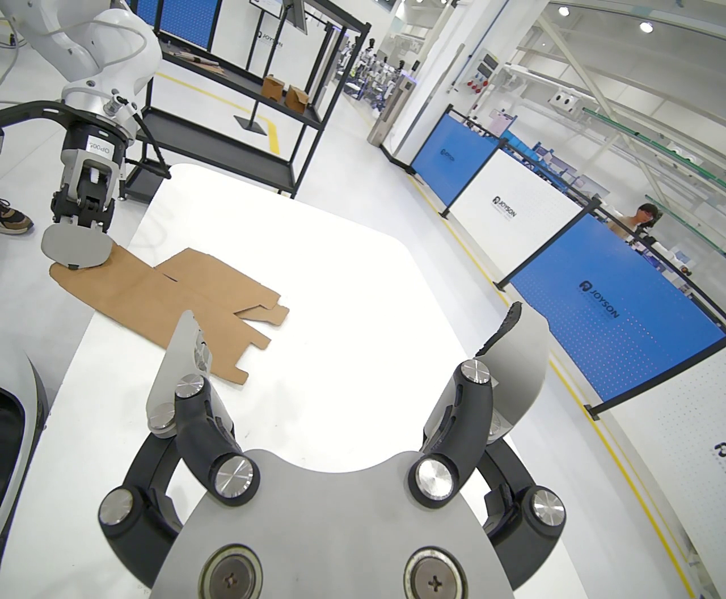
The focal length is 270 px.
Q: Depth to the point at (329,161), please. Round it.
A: 304 centimetres
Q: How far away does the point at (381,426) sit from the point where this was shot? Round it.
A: 35 centimetres
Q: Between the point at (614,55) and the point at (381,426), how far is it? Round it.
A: 620 centimetres
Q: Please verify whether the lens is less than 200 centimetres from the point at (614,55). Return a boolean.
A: False
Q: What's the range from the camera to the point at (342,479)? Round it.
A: 6 centimetres
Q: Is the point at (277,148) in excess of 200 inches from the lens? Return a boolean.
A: False
